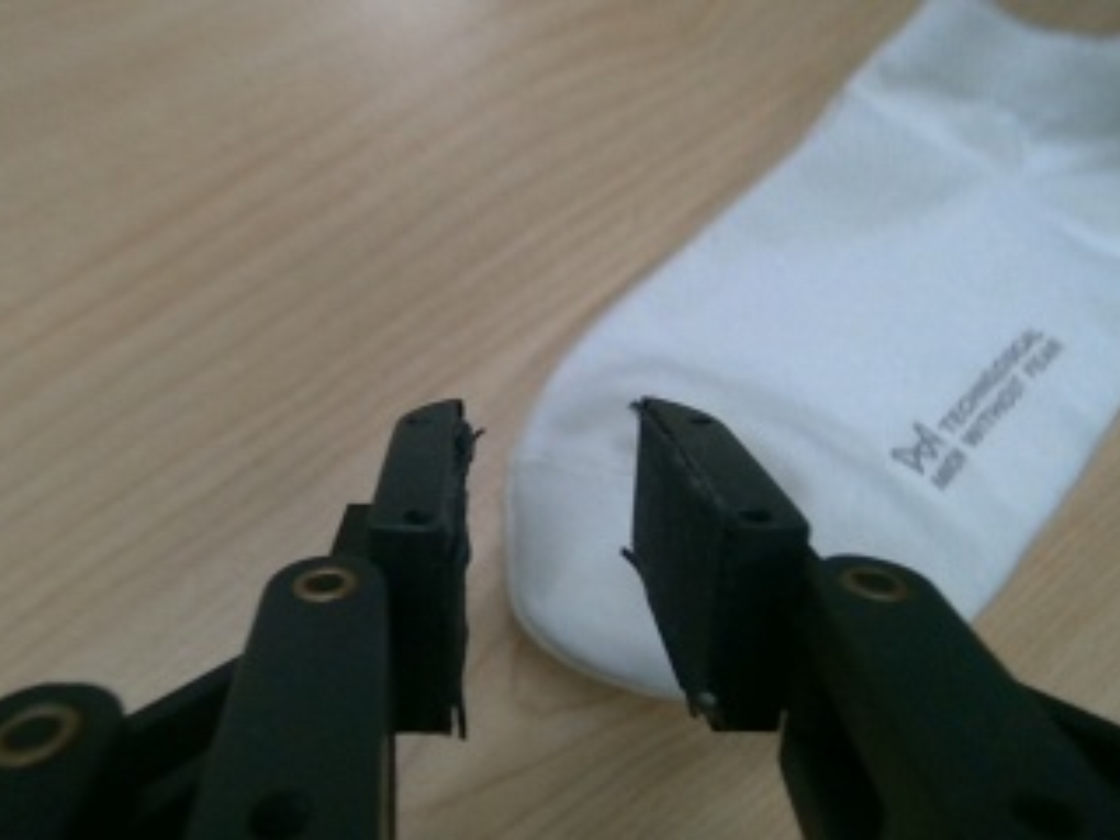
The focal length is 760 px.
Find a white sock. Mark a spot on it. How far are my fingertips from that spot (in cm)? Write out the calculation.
Where the fingertips would meet: pixel (537, 470), depth ≈ 11.4 cm
White sock: pixel (922, 309), depth ≈ 16.2 cm
Ahead = object depth - fingertip depth = 16.2 - 11.4 = 4.8 cm
Right of the fingertips ≈ 8.7 cm
Down from the fingertips ≈ -3.1 cm
Straight-line distance = √(ahead² + right² + down²) = √(4.8² + 8.7² + (-3.1)²) = 10.4 cm
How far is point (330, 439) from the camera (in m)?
0.15
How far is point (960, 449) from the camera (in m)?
0.14
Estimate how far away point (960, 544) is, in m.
0.13
